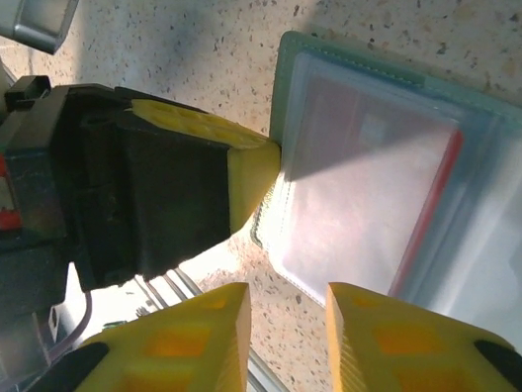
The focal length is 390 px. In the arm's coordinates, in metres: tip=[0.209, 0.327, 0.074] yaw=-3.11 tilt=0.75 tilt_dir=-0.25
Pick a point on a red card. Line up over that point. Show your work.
Red card: at (429, 204)
Spot straight below the gripper: (388, 230)
Gap right in the image ≈ 0.012 m
Gap up in the image ≈ 0.013 m
Image right, in the arm's axes = (cos(yaw), sin(yaw)) = (cos(-3.11), sin(-3.11)) = (-1.000, -0.032)
Image up, in the arm's axes = (-sin(yaw), cos(yaw)) = (0.032, -1.000)
Move = gap right × image right + gap up × image up = 0.012 × (-1.000, -0.032) + 0.013 × (0.032, -1.000) = (-0.012, -0.013) m
Goal = tip + move = (0.209, 0.327) + (-0.012, -0.013) = (0.197, 0.314) m
Distance to move = √((-0.012)² + (-0.013)²) = 0.018 m
Lined up to begin with (within 0.02 m)? 0.018 < 0.02, so yes
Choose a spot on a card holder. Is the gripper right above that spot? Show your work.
Card holder: at (355, 57)
Spot straight below the gripper: (388, 230)
Gap right in the image ≈ -0.022 m
Gap up in the image ≈ 0.056 m
Image right, in the arm's axes = (cos(yaw), sin(yaw)) = (cos(-3.11), sin(-3.11)) = (-1.000, -0.032)
Image up, in the arm's axes = (-sin(yaw), cos(yaw)) = (0.032, -1.000)
Move = gap right × image right + gap up × image up = -0.022 × (-1.000, -0.032) + 0.056 × (0.032, -1.000) = (0.024, -0.055) m
Goal = tip + move = (0.209, 0.327) + (0.024, -0.055) = (0.233, 0.272) m
Distance to move = √(0.024² + (-0.055)²) = 0.060 m
Lined up (within 0.02 m)? 0.060 ≥ 0.02, so no
